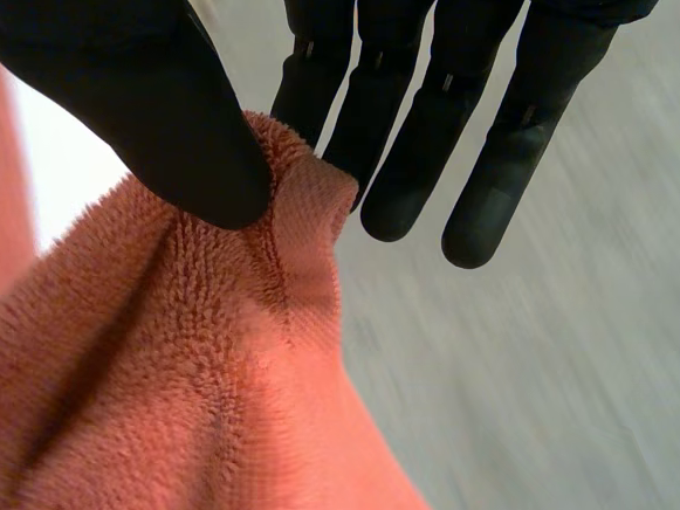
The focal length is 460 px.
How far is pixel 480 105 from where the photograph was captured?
604mm

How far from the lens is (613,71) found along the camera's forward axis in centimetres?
55.1

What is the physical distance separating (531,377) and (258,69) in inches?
23.79

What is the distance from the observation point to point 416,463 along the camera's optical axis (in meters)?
0.563

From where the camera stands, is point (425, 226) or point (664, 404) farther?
point (425, 226)

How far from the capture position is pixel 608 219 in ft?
1.736

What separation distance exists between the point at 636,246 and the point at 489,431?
26.5cm

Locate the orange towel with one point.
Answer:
(193,411)

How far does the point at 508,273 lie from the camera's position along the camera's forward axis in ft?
1.833

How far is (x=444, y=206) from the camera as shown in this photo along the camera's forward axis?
1.968 feet

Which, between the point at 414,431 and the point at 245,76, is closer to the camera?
the point at 414,431

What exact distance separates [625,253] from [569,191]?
9.3 cm

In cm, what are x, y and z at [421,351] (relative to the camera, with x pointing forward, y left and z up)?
(58.1, -10.2, -12.1)

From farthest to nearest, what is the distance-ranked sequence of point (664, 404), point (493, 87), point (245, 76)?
1. point (245, 76)
2. point (493, 87)
3. point (664, 404)

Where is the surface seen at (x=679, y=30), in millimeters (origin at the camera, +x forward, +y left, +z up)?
(533, -389, 257)

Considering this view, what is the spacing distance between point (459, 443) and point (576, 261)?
0.253m

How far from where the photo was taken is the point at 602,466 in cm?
49.5

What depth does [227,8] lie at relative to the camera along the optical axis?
0.790 m
